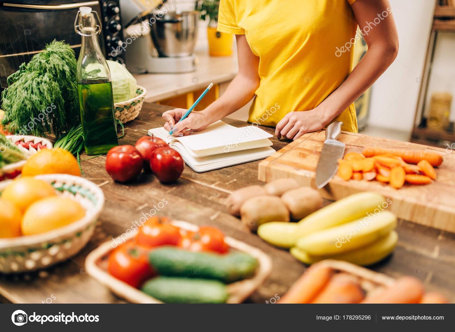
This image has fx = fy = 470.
Prompt: In the real world, how long is the yellow banana at (323, 219) in centimetres?
Response: about 18.3 cm

Prompt: Which is bigger, really: the green cucumber at (203, 264) or the bunch of bananas?
Response: the bunch of bananas

Prompt: Could you tell me the width of the yellow banana at (323, 219) in centimetres?
Response: about 2.8 cm

